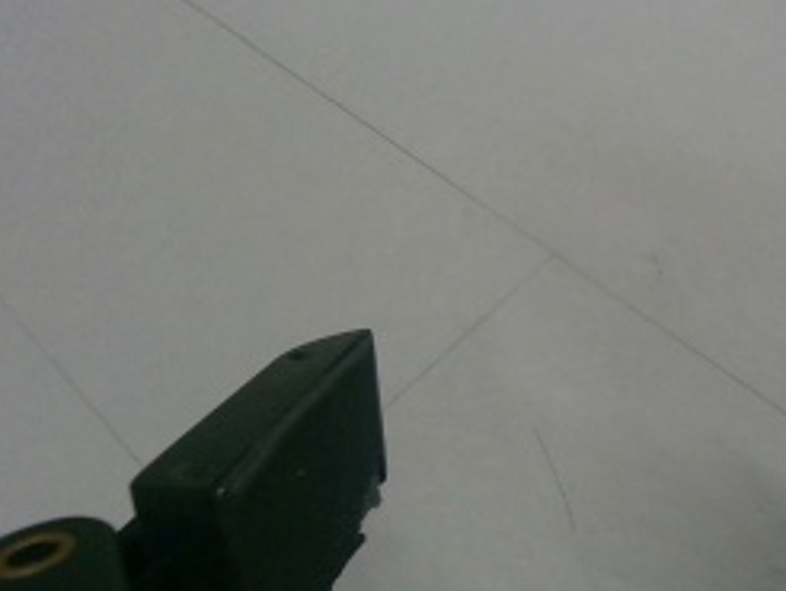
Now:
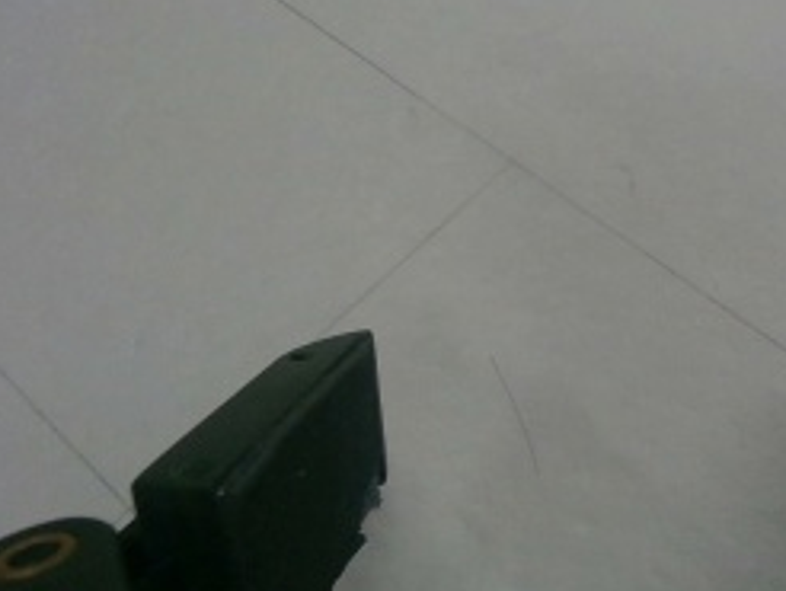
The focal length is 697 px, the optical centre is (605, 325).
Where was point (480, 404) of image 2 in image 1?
[524, 469]
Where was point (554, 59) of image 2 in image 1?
[591, 163]
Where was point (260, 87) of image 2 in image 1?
[339, 192]
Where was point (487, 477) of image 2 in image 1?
[529, 535]
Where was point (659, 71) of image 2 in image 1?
[685, 173]
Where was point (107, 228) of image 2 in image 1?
[208, 314]
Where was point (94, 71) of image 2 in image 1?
[202, 181]
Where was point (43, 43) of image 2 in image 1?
[162, 158]
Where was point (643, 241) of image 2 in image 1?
[670, 323]
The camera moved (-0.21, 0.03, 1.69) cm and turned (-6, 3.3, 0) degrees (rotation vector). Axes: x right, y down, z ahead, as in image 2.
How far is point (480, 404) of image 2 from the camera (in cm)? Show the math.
Match in image 1: (524, 469)
Lens distortion: small
Without the rotation = (524, 469) rotated by (6, -3.3, 0) degrees = (485, 395)
Disparity in y = 395 - 404 = -9 px, too small to triangulate
Depth ~ 12.7 cm
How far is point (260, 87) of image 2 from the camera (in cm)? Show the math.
Match in image 1: (339, 192)
Lens distortion: small
Without the rotation = (339, 192) rotated by (6, -3.3, 0) degrees = (284, 110)
Disparity in x = 284 - 260 = 24 px
Pixels from centre = 284 - 605 = -321 px
Depth = (focal length * move right - pixels from centre * move ahead) / disparity = (697 * (-0.21) - (-321) * 1.69) / 24 = (-146.37 - (-542.49)) / 24 = 396.12 / 24 = 16.5 cm
